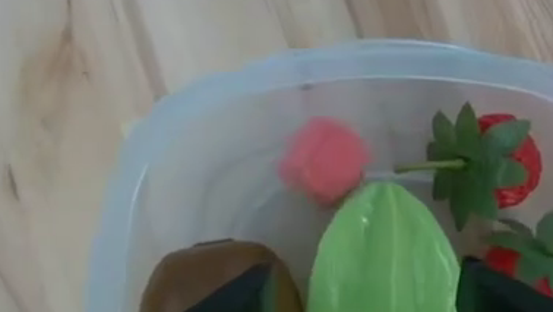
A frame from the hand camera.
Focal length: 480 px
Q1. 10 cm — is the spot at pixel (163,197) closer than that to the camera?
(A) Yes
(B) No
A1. B

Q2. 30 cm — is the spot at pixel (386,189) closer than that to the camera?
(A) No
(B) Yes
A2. B

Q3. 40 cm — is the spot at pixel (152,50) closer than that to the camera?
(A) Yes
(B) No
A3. A

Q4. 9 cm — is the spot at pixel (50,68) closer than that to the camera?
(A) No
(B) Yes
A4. A

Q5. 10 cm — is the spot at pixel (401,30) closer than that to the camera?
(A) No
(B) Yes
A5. A

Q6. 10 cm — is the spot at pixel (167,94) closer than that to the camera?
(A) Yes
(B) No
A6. B

